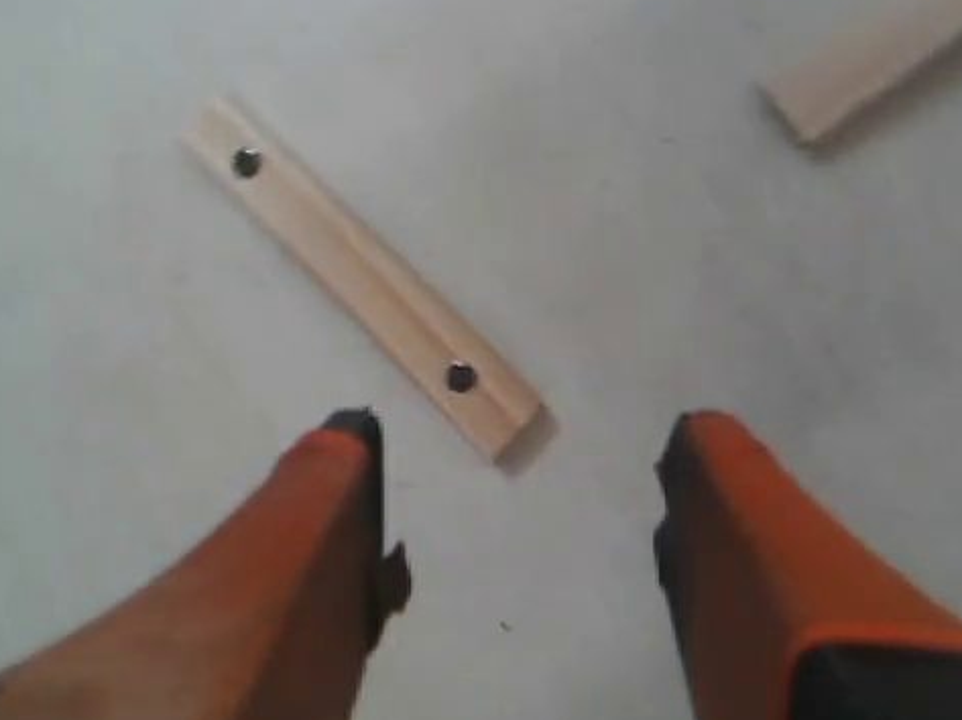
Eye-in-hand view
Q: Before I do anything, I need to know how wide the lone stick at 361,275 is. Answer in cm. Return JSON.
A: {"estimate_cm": 1.8}
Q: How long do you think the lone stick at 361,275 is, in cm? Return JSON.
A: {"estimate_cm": 11.7}
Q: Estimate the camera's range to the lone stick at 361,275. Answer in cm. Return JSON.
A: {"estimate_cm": 24.2}
